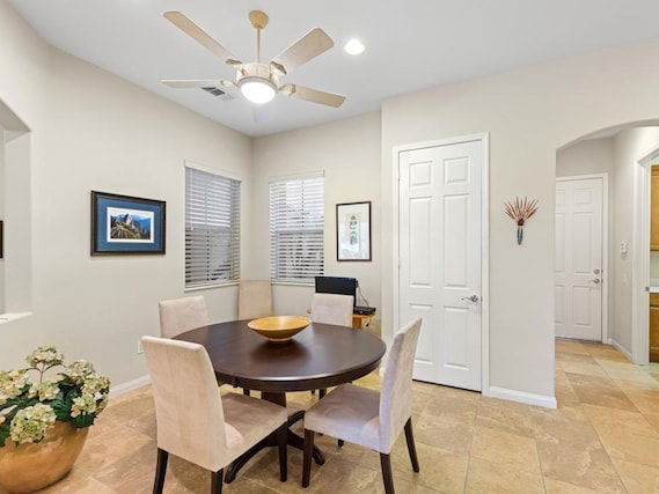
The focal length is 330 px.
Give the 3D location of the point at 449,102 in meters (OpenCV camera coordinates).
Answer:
(1.19, -1.42, 3.16)

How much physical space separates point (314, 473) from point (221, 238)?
3.17 meters

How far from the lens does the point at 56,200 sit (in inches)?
108

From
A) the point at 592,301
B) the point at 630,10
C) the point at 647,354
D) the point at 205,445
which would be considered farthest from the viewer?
the point at 592,301

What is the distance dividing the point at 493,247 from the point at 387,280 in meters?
1.10

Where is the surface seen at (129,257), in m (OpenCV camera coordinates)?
(-1.94, 0.10, 3.26)

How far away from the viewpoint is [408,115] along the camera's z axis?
133 inches

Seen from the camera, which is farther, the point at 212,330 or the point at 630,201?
the point at 630,201

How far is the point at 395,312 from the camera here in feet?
11.2

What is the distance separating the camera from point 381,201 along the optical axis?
11.8ft

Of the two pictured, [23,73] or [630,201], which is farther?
[630,201]

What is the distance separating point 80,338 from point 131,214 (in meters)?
1.18

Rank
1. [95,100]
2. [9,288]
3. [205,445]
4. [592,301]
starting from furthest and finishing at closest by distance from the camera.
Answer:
[592,301]
[95,100]
[9,288]
[205,445]

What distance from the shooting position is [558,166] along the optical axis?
4.80 metres

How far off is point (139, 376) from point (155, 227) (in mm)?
1513

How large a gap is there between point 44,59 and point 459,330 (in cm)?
417

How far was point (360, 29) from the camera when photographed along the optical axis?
2405 mm

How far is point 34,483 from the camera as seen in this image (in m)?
1.89

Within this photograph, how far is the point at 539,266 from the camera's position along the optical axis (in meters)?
2.78

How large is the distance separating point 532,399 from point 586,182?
3.50 m

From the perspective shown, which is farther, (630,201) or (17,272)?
(630,201)

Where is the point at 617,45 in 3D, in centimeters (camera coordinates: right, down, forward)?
(230, -160, 250)

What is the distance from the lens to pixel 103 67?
9.87ft
